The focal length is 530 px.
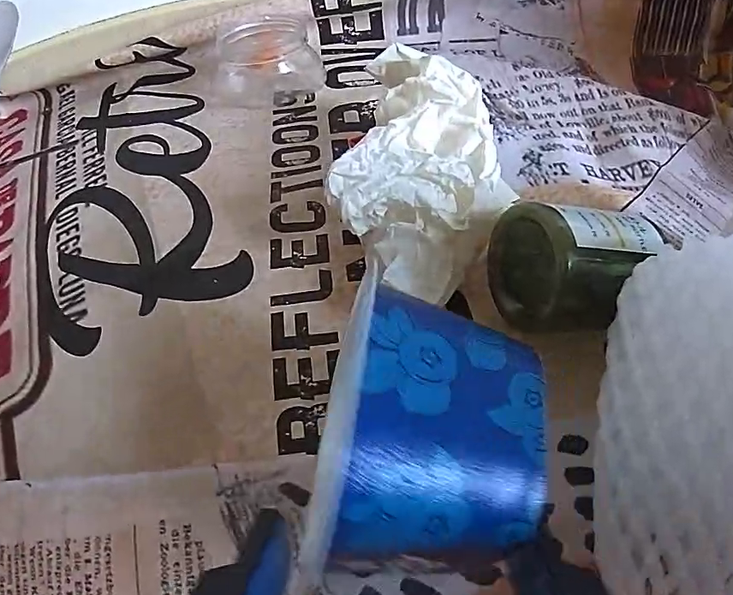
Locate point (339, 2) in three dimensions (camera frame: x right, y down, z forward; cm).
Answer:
(-1.8, -17.9, 28.1)

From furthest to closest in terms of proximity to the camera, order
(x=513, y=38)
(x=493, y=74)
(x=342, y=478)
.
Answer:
(x=513, y=38)
(x=493, y=74)
(x=342, y=478)

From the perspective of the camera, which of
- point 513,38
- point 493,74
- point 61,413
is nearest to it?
point 61,413

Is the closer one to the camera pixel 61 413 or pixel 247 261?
pixel 61 413

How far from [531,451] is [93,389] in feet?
0.484

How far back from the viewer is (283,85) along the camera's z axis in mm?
280

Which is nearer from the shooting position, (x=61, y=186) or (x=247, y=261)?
(x=247, y=261)

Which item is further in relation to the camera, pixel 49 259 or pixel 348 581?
pixel 49 259

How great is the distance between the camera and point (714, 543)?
0.080 metres

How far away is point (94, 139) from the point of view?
0.268m

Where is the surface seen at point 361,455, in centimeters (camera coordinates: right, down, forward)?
(-0.1, 2.8, 9.1)

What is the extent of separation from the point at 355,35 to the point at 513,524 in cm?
31.0

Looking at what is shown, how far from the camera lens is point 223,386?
167mm

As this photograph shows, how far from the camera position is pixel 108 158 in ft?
0.829

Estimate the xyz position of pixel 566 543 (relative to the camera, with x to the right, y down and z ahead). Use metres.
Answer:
(0.057, 0.069, 0.130)

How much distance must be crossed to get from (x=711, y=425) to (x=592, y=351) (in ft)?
0.270

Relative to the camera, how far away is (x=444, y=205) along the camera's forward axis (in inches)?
6.73

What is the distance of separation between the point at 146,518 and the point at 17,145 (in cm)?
27.4

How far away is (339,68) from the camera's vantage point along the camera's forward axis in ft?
0.957

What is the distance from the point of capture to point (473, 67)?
0.938 ft

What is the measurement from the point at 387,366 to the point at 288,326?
8.6cm

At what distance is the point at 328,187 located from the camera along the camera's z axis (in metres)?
0.164

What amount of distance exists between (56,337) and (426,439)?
16.0 cm
